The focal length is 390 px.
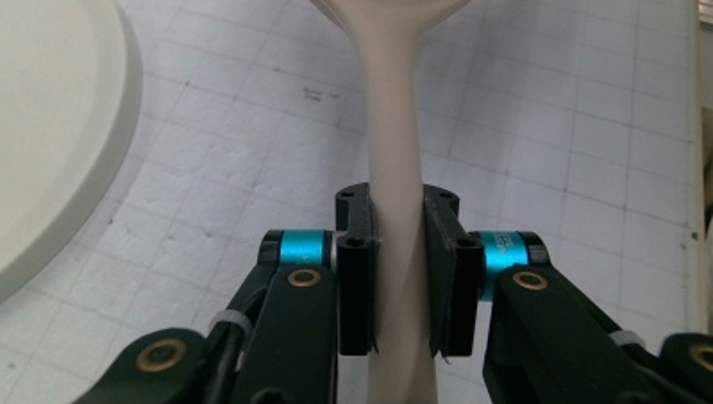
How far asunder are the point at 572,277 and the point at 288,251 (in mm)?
116

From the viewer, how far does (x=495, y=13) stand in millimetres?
188

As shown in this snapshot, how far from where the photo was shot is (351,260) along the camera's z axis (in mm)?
74

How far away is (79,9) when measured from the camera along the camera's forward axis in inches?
6.82

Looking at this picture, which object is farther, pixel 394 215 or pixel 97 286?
pixel 97 286

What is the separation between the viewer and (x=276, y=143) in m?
0.162

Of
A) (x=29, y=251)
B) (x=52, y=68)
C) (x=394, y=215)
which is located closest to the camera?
(x=394, y=215)

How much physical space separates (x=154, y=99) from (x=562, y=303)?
17.3 cm

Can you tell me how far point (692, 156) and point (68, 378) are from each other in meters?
0.253

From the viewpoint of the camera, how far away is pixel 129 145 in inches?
6.34

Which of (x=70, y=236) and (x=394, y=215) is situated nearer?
(x=394, y=215)

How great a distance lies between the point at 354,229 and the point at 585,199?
0.119m

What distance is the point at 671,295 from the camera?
0.465 feet

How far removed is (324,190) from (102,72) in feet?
0.351

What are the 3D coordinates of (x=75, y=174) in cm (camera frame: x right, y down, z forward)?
(-10.6, -1.1, 14.5)

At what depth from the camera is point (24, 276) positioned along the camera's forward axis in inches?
5.46

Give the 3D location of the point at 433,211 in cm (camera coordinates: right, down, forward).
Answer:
(1.7, 0.2, 8.6)

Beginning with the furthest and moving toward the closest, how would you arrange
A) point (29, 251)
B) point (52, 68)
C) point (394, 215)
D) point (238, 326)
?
1. point (52, 68)
2. point (29, 251)
3. point (394, 215)
4. point (238, 326)

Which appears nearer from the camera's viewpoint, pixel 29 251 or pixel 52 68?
pixel 29 251

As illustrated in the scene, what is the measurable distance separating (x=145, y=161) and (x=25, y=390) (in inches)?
3.47

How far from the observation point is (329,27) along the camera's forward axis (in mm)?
184

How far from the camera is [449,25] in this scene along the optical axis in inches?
7.29

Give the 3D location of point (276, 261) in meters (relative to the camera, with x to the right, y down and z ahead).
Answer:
(-0.016, 0.012, 0.078)
